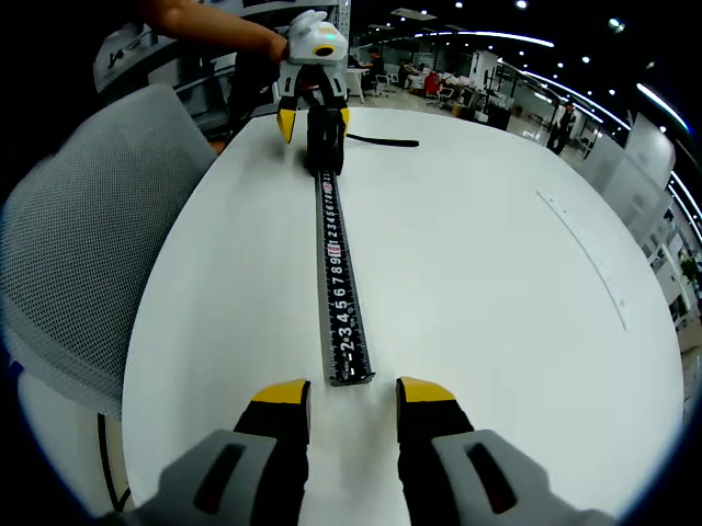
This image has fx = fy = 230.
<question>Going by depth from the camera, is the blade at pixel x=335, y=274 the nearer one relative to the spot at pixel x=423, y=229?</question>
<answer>Yes</answer>
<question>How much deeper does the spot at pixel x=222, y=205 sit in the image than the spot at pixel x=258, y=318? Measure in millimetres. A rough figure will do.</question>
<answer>By about 82 millimetres.</answer>
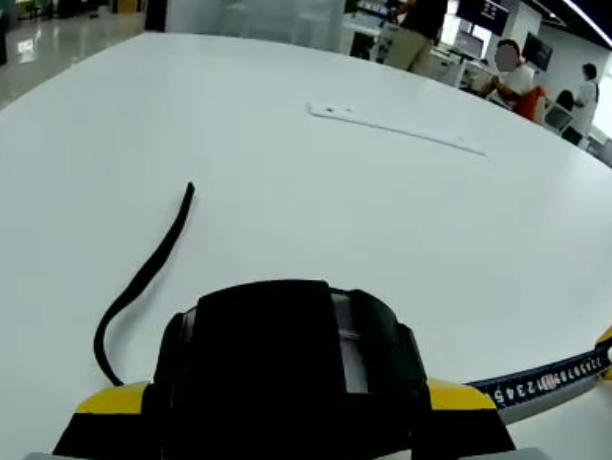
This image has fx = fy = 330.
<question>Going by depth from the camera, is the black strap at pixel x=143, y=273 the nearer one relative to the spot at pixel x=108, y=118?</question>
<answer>Yes</answer>
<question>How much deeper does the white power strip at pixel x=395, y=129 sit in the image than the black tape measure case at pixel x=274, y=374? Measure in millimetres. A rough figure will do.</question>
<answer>By about 374 millimetres.</answer>
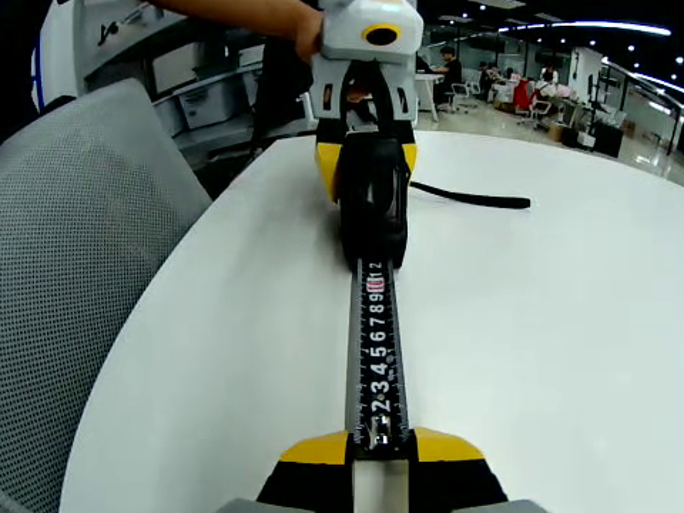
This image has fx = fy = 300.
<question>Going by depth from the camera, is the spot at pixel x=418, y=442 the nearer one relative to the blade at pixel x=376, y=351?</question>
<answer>Yes</answer>
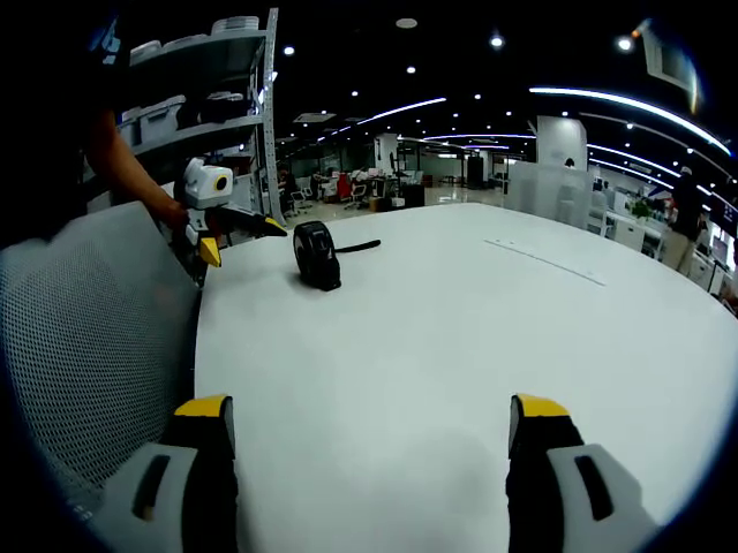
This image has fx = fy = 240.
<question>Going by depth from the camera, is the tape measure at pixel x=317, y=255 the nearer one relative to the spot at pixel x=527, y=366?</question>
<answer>No</answer>
